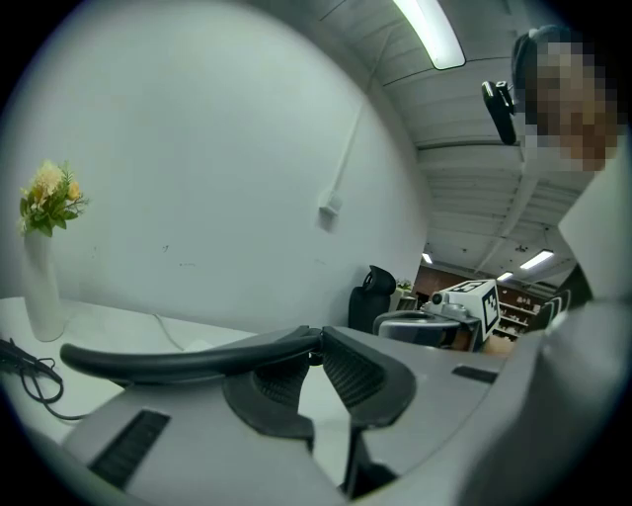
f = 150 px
nearer the camera, the surface at column 388, row 166 or the surface at column 342, row 189 - The surface at column 342, row 189.
Euclidean the surface at column 448, row 214–the surface at column 342, row 189 - 274 cm.
the surface at column 388, row 210 distance from viewpoint - 104 cm.
the surface at column 448, row 214 depth estimate - 215 cm.
